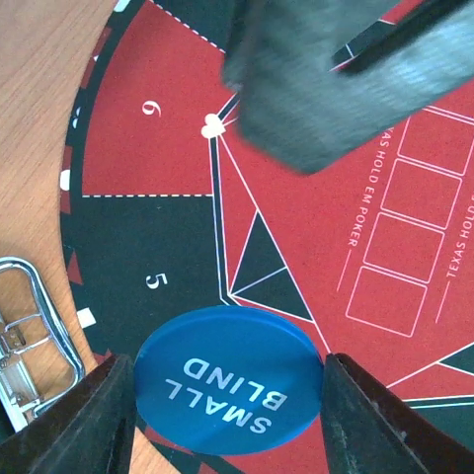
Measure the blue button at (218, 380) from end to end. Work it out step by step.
Real size ≈ 4.5 cm
Endpoints: (135, 380), (321, 380)
Apparent size = 321 - 135 = 186 px
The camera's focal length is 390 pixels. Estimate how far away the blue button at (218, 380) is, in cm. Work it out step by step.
Depth = focal length × real size / apparent size = 390 × 4.5 / 186 = 9.4 cm
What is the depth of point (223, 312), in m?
0.09
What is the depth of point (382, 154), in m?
0.25
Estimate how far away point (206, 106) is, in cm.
25.9
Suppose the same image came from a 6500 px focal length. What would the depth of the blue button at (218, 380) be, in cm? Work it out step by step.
Depth = focal length × real size / apparent size = 6500 × 4.5 / 186 = 157.3 cm
